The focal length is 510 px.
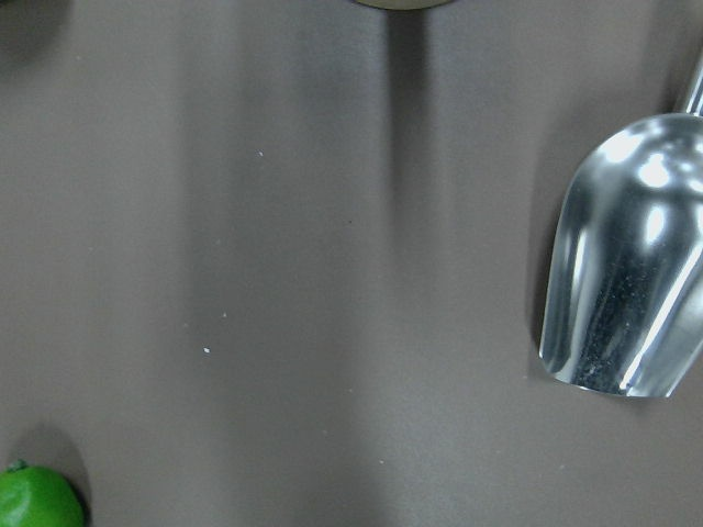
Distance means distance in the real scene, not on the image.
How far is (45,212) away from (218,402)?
0.155 m

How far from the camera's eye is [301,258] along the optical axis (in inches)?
11.69

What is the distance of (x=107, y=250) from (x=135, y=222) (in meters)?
0.025

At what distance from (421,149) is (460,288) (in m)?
0.083

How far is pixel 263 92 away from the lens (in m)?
0.297

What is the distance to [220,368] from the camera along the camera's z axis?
0.300m

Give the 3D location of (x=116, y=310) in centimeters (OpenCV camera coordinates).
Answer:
(-14.1, 2.9, 30.4)

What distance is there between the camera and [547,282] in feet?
0.948

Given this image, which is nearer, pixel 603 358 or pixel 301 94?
pixel 603 358

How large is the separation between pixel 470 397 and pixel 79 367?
0.765 feet

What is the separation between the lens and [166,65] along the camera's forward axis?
0.300m

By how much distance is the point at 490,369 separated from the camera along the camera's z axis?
29.1cm

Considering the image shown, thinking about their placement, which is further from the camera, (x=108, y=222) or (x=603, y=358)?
(x=108, y=222)

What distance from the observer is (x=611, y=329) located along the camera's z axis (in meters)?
0.270

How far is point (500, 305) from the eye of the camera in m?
0.291

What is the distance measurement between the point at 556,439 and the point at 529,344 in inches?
2.23

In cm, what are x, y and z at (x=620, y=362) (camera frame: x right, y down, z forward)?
(14.3, 5.4, 27.2)

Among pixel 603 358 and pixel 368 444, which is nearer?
pixel 603 358

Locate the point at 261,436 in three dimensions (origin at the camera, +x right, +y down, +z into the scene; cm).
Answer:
(-5.4, 10.3, 29.9)

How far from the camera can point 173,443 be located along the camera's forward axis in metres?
0.303

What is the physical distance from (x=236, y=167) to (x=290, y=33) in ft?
0.275
